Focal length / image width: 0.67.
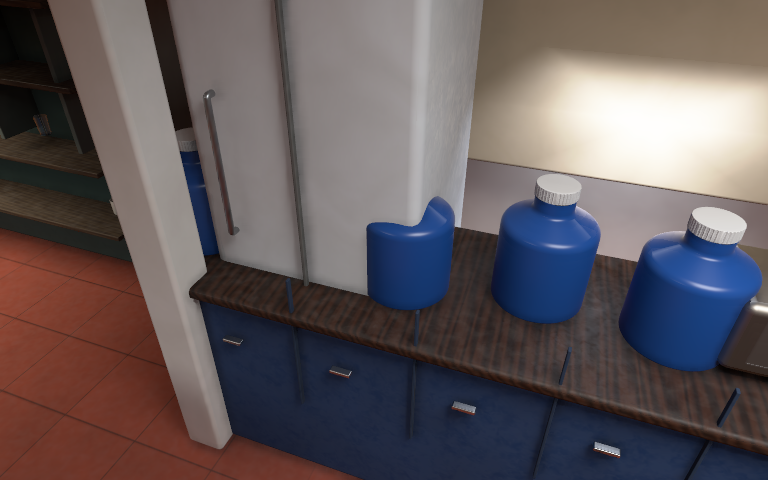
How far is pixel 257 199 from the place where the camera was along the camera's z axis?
1826 millimetres

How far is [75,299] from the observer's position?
10.672 ft

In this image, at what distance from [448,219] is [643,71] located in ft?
3.715

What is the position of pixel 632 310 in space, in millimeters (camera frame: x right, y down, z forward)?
(780, 221, 1645)

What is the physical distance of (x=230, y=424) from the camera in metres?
2.395

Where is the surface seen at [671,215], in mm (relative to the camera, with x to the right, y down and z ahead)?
(1675, -143, 3052)

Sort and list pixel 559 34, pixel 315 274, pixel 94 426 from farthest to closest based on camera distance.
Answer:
pixel 94 426 → pixel 559 34 → pixel 315 274

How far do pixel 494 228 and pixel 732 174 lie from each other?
1.496 meters

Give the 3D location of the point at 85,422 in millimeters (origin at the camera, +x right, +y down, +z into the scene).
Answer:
(-1428, 873, 2506)

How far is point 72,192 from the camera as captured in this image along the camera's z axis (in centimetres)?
337.3

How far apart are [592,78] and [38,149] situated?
2.966 m

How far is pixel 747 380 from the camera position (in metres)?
1.566

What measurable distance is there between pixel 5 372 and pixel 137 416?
0.848 m

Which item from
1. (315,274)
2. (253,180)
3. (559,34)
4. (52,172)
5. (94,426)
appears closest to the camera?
(253,180)

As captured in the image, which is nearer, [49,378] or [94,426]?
[94,426]

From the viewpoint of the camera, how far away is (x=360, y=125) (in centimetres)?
153.1

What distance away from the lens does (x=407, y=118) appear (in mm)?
1468

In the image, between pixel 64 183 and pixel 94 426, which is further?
pixel 64 183

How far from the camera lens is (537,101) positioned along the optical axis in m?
2.350

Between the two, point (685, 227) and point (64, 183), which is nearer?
point (685, 227)

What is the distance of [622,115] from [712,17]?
0.465m

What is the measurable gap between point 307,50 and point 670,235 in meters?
1.218

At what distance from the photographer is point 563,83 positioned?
227.1 centimetres
